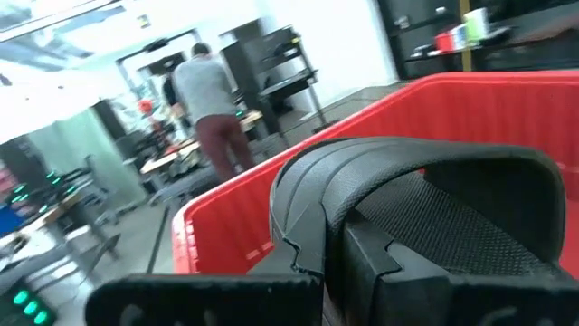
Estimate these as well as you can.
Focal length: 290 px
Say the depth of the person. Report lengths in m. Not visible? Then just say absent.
2.65 m
